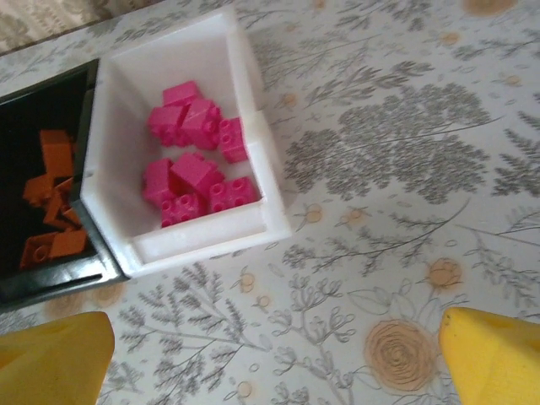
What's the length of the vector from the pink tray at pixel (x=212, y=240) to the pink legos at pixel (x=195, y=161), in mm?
They're about 72 millimetres apart.
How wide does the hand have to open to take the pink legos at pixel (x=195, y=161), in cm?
My estimate is 3.5 centimetres.
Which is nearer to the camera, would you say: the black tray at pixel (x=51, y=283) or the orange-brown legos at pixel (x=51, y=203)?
The closer one is the black tray.
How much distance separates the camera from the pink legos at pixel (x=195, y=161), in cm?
25.5 centimetres.
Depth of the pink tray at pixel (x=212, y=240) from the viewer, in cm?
Maybe 21.5 centimetres.
